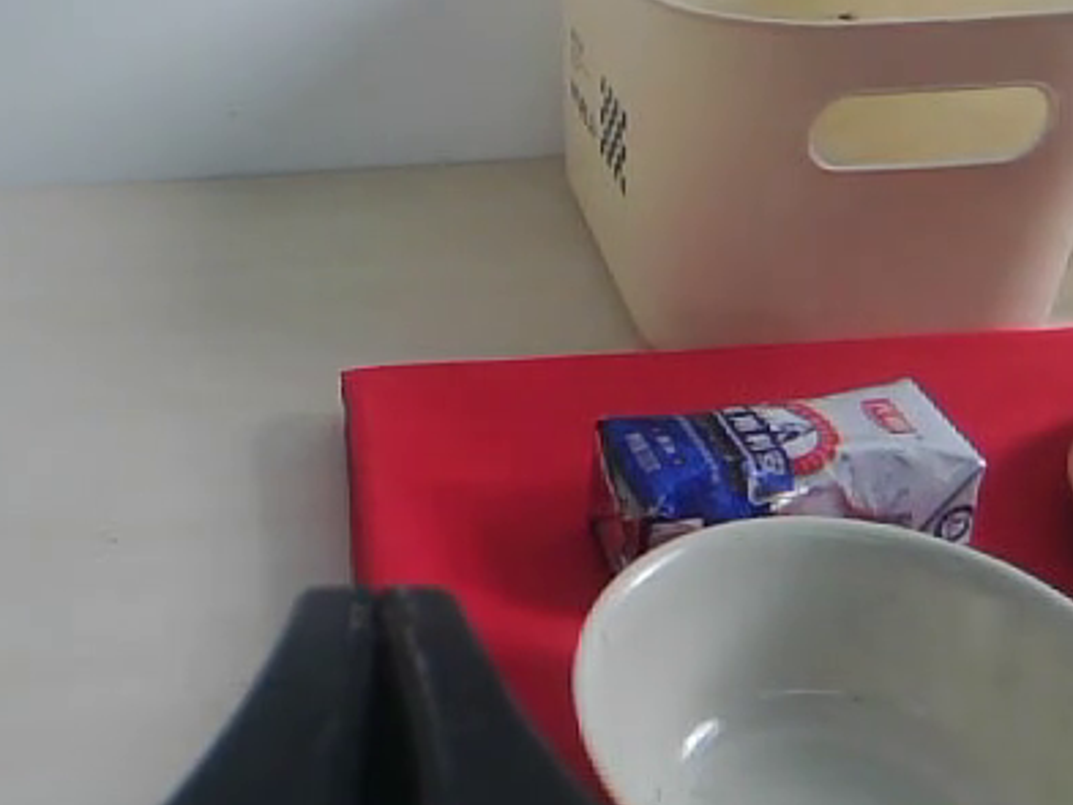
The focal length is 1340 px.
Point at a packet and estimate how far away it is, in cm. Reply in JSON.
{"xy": [875, 454], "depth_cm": 35.7}
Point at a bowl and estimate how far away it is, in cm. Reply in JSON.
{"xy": [891, 749], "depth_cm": 32.0}
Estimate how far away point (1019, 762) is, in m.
0.297
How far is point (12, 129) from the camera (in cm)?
65.1
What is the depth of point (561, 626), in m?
0.371
